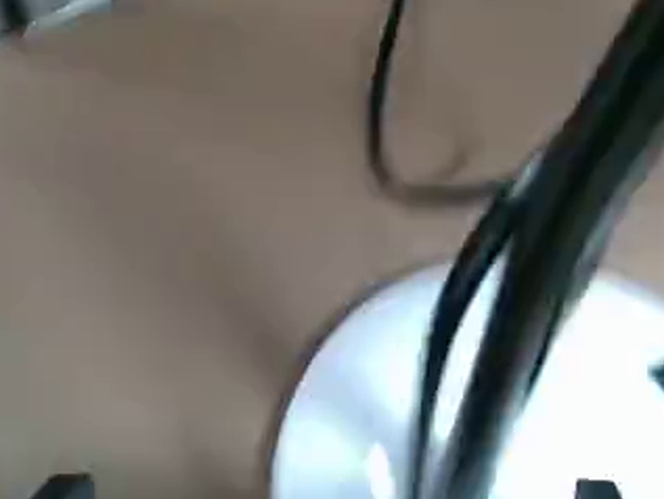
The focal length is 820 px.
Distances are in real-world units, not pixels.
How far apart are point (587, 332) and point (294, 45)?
16.0 centimetres

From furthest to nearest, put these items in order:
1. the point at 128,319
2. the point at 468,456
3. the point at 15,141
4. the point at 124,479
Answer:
the point at 15,141, the point at 128,319, the point at 124,479, the point at 468,456

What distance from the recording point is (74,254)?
0.259m

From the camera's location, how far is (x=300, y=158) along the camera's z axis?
287mm

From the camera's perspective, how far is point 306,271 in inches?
10.23

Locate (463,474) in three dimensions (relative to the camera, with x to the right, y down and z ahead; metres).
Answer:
(0.028, 0.048, 0.173)

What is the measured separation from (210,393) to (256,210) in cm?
6.7

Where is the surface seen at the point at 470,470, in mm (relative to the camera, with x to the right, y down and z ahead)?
(29, 47, 171)

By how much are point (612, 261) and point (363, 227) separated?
84 millimetres

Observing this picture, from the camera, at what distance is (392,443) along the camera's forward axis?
0.731 ft

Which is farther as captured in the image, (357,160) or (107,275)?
(357,160)

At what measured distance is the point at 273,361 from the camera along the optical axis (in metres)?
0.241

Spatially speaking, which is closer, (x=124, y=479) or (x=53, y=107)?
(x=124, y=479)

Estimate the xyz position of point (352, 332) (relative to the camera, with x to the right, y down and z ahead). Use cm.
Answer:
(0.6, 2.4, 24.3)

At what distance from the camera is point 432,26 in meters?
0.332

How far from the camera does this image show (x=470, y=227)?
273mm

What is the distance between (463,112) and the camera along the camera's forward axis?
0.304 meters

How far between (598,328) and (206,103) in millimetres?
159

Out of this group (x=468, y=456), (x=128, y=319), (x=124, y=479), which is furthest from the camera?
(x=128, y=319)

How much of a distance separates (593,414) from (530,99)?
0.436ft

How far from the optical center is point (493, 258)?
0.134 meters

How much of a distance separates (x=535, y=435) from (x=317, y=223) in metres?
0.098

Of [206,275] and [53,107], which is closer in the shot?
[206,275]
